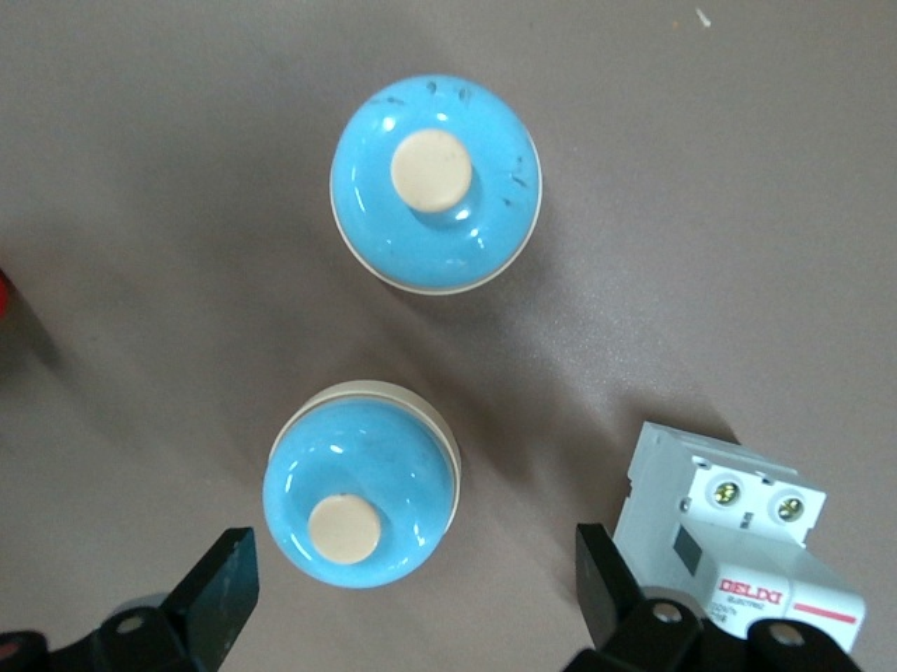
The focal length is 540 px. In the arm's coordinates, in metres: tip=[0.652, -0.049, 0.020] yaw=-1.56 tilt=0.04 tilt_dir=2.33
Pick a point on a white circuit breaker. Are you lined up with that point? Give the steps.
White circuit breaker: at (718, 518)
Going straight down, the gripper lands at: (416, 535)
Error right in the picture ≈ 0.082 m
Error up in the picture ≈ 0.014 m
Picture right, in the arm's axes = (cos(yaw), sin(yaw)) = (cos(-1.56), sin(-1.56)) = (0.011, -1.000)
Picture up, in the arm's axes = (-sin(yaw), cos(yaw)) = (1.000, 0.011)
Move = error right × picture right + error up × picture up = 0.082 × (0.011, -1.000) + 0.014 × (1.000, 0.011) = (0.015, -0.082) m
Goal = tip + move = (0.652, -0.049) + (0.015, -0.082) = (0.667, -0.131) m
Distance to move = √(0.015² + (-0.082)²) = 0.083 m
Lined up (within 0.02 m)? 0.083 ≥ 0.02, so no
